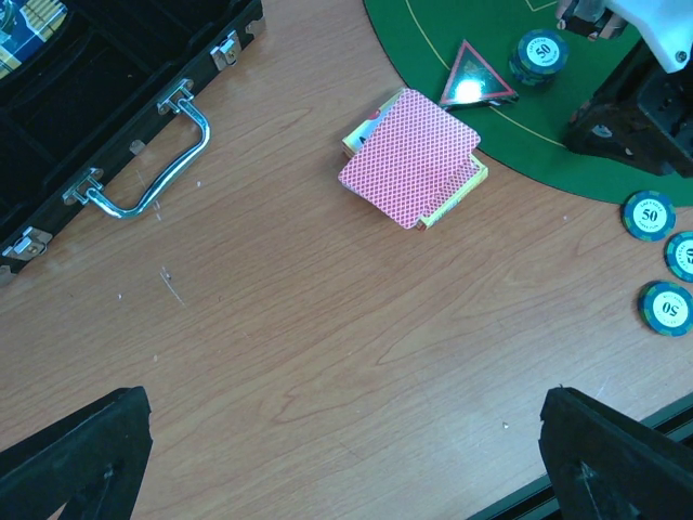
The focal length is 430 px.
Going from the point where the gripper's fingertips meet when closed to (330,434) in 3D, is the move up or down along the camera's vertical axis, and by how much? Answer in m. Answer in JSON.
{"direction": "down", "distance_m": 0.089}

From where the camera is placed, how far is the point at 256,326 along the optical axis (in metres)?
0.313

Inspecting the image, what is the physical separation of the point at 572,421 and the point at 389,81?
32.1 cm

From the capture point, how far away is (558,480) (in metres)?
0.087

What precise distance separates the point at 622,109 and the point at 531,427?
0.217 m

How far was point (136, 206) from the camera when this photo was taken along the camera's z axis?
0.319 m

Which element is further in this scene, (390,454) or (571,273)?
(571,273)

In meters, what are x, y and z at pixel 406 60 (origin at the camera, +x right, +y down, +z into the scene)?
(0.053, -0.167, 0.349)

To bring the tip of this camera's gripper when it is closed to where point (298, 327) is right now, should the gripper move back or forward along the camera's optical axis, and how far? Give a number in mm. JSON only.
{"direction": "forward", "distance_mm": 218}

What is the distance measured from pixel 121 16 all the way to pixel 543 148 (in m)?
0.355

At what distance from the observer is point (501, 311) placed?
0.316 meters

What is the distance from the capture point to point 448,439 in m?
0.301

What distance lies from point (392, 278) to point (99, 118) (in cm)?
25.8

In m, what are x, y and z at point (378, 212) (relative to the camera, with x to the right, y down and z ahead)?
(0.028, -0.038, 0.328)

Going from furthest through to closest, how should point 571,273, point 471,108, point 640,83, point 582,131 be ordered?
point 471,108 → point 571,273 → point 582,131 → point 640,83

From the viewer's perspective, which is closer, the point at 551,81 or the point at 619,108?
the point at 619,108

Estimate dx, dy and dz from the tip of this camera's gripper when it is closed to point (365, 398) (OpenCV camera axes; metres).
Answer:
(0.016, 0.064, 0.210)

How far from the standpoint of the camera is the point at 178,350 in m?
0.310

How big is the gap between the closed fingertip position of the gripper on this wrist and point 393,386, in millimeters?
222

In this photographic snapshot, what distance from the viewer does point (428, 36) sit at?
1.157ft

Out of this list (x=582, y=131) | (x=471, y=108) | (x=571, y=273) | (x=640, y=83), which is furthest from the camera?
(x=471, y=108)

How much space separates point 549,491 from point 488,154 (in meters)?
0.252

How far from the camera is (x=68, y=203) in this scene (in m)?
0.304

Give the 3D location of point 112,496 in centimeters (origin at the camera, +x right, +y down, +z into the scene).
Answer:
(-4.4, 4.5, 8.1)

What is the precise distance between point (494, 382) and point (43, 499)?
0.964 ft

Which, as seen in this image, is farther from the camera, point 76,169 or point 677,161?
point 76,169

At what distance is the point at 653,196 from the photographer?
326 mm
